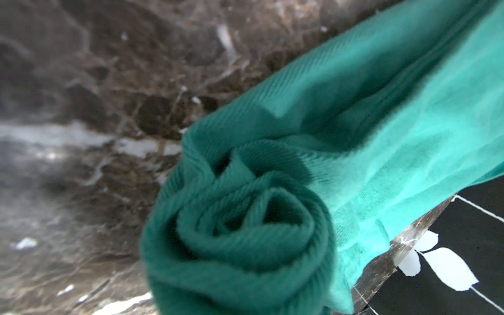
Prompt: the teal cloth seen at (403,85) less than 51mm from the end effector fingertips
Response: No.

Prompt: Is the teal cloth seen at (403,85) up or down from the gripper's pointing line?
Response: Up.

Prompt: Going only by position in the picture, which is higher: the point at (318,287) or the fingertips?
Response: The fingertips.

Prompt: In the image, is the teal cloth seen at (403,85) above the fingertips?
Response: Yes.

